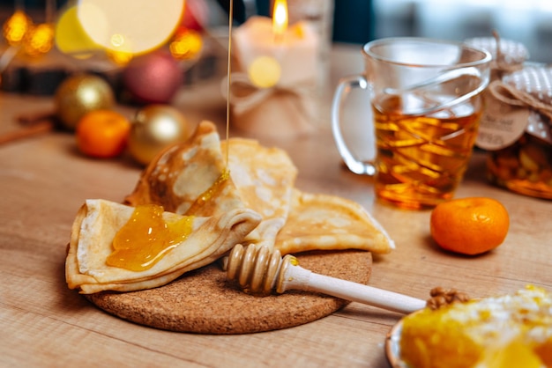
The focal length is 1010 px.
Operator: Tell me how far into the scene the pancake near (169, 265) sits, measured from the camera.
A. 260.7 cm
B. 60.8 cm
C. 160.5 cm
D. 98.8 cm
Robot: B.
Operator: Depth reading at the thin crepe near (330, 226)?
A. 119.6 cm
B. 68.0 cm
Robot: B.
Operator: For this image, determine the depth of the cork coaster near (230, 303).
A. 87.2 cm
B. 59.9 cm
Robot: B.
